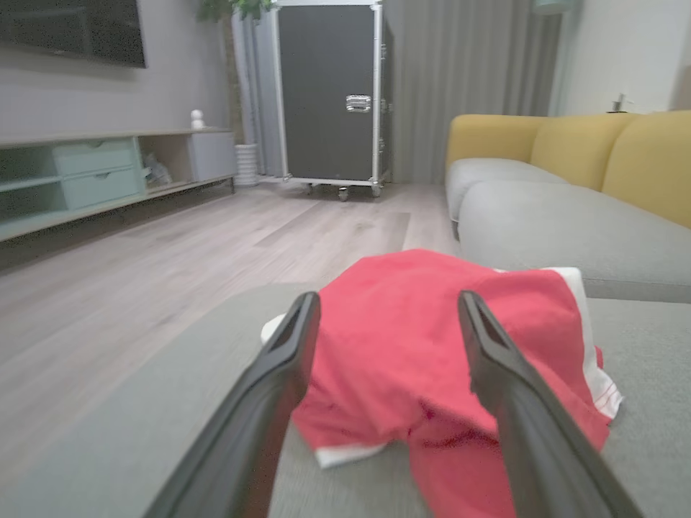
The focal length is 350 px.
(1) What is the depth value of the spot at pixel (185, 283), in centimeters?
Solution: 137.5 cm
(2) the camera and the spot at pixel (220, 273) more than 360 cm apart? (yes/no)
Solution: no
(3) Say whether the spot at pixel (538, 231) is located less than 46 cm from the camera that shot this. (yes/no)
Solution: no
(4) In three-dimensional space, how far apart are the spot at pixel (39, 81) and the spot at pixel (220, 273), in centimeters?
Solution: 139.4 cm
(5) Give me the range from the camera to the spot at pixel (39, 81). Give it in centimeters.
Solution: 183.0 cm
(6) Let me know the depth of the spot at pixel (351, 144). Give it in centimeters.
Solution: 254.6 cm
